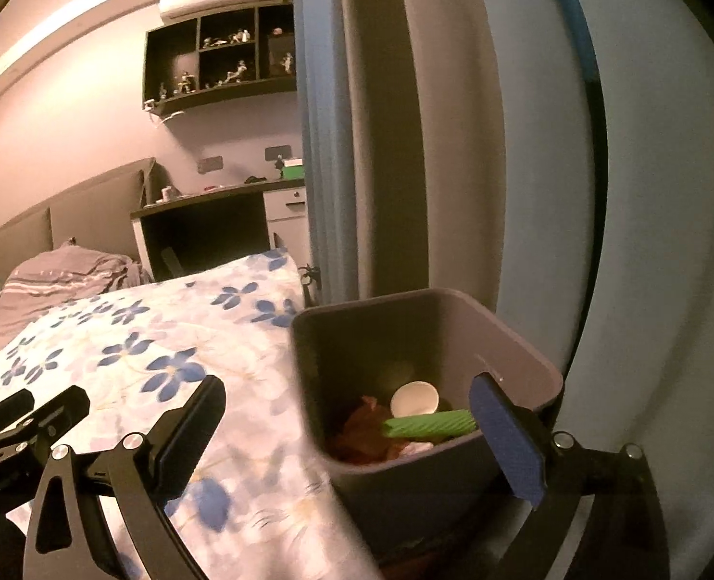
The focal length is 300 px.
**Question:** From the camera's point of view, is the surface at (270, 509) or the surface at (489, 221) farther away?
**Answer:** surface at (489, 221)

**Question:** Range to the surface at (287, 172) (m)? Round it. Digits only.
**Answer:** 1.60

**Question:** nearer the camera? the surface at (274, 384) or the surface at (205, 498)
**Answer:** surface at (205, 498)

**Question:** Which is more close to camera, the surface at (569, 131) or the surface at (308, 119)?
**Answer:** surface at (569, 131)

